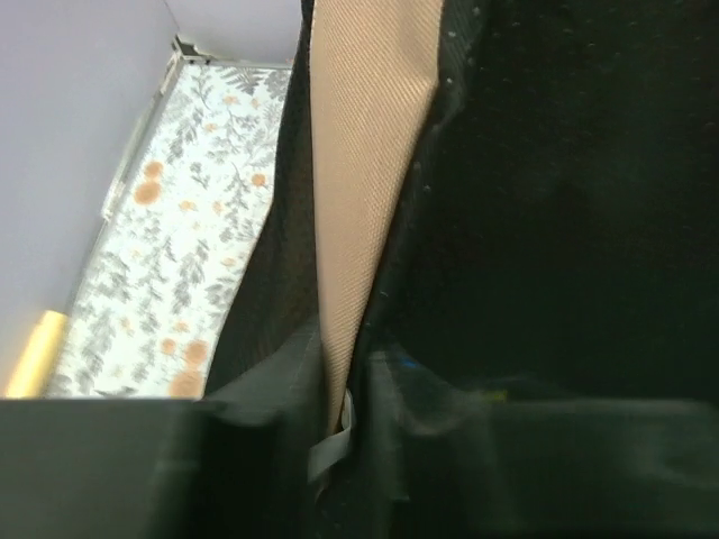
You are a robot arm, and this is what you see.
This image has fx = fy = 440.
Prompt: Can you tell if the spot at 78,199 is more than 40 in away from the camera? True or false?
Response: false

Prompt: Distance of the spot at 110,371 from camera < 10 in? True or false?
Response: false

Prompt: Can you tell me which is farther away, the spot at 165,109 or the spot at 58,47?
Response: the spot at 165,109

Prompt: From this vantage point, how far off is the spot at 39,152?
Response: approx. 20.5 in

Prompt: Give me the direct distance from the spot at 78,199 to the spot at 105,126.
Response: approx. 4.5 in

